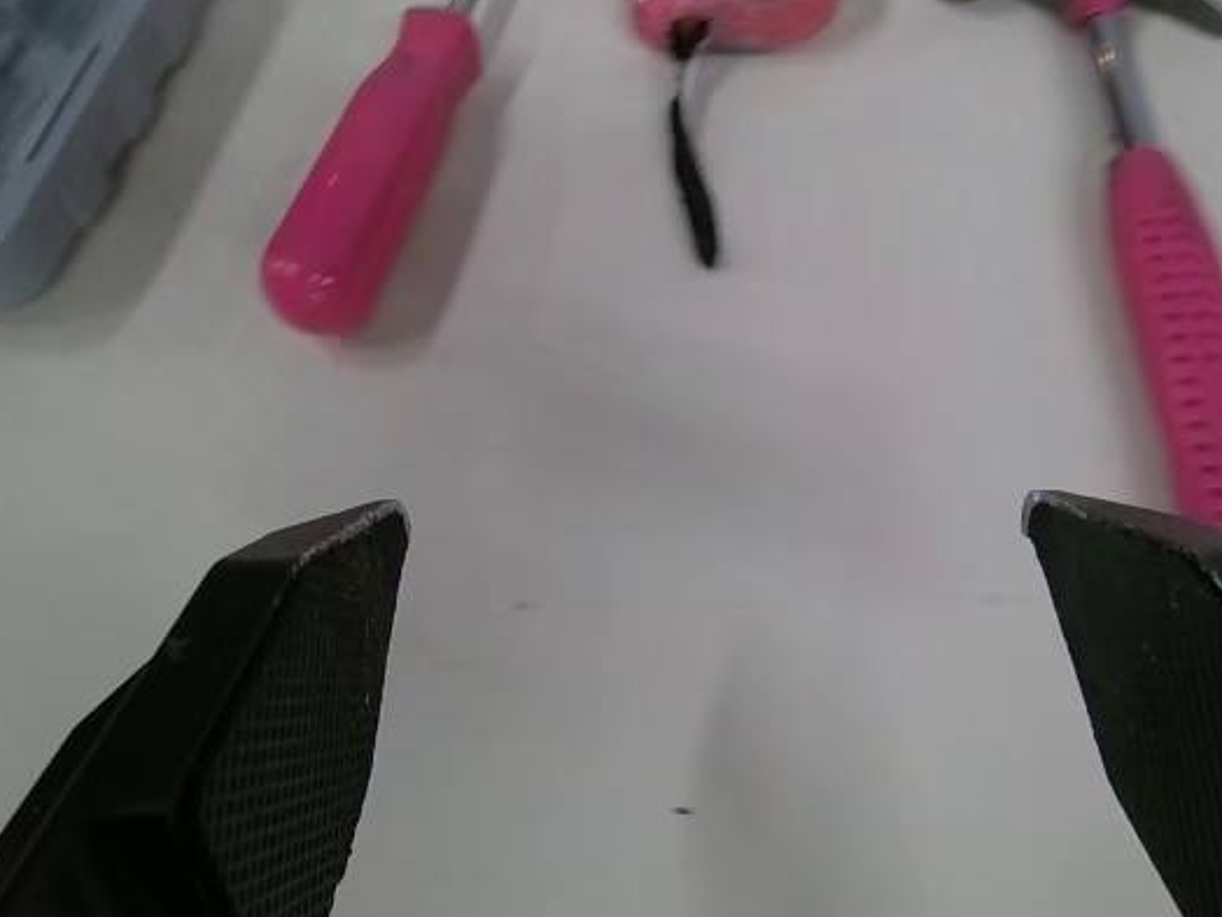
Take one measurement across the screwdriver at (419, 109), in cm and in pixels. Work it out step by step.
Real span: about 2.1 cm
Opposite edges: (362, 84), (451, 124)
Span in pixels = sqrt((451 - 362)^2 + (124 - 84)^2) = 98 px
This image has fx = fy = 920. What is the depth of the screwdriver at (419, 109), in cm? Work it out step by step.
Depth = focal length * real span / span in pixels = 920 * 2.1 / 98 = 19.7 cm
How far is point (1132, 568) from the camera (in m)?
0.081
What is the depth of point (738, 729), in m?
0.154
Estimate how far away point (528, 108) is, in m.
0.219
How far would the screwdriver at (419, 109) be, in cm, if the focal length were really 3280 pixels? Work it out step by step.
Depth = focal length * real span / span in pixels = 3280 * 2.1 / 98 = 70.3 cm
